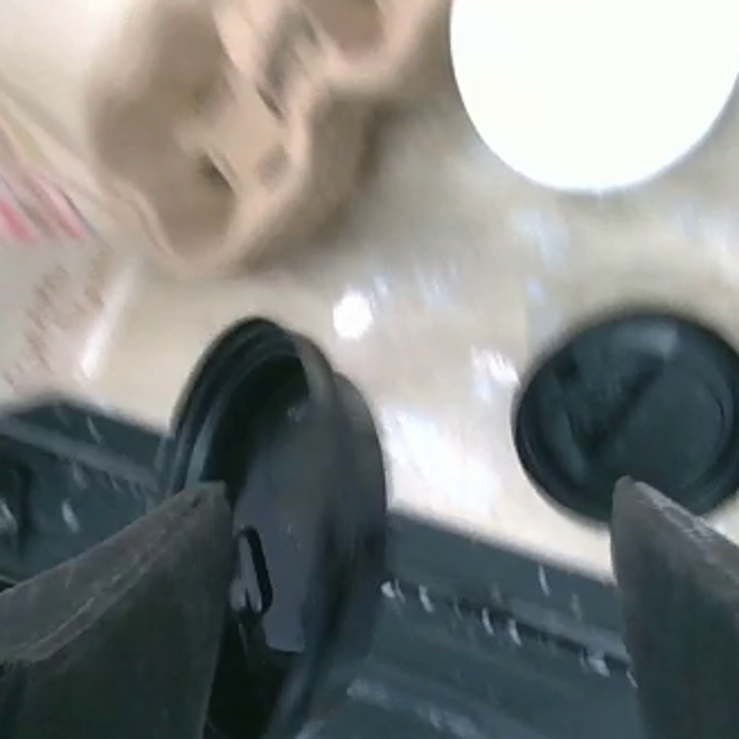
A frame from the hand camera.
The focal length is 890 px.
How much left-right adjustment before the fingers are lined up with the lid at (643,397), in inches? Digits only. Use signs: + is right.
3.4
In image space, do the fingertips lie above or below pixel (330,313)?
below
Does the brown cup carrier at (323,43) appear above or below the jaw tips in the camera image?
above
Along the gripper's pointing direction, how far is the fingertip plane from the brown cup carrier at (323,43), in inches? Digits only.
9.2
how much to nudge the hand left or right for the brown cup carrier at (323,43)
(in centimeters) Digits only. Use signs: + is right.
-3.8
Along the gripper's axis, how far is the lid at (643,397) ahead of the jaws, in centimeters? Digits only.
14.0
